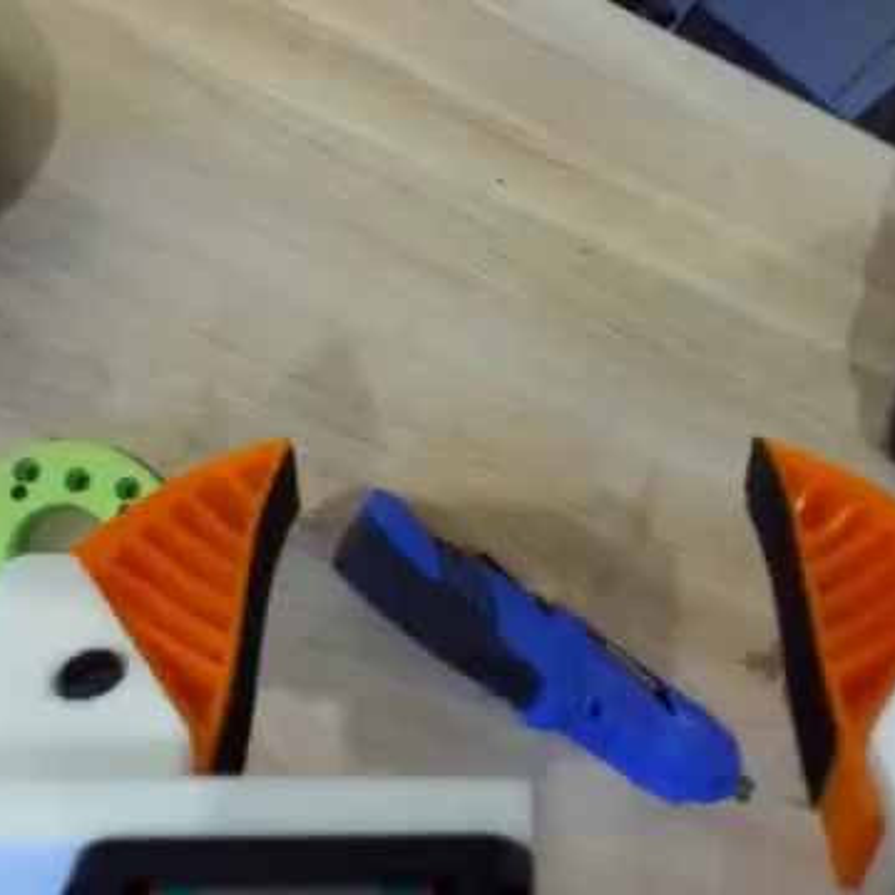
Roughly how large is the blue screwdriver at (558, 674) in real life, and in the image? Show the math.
Actual size ~ 19.9 cm
Edge pixels: (353, 525), (727, 797)
Size in the image = sqrt((727 - 353)**2 + (797 - 525)**2) = 462 px
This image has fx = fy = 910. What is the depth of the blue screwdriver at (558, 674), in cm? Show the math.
Depth = focal length * actual size / size in the image = 910 * 19.9 / 462 = 39.2 cm
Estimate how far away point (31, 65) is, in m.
0.399
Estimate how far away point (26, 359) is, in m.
0.381
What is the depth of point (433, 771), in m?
0.397
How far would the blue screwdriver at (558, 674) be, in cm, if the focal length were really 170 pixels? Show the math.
Depth = focal length * actual size / size in the image = 170 * 19.9 / 462 = 7.3 cm
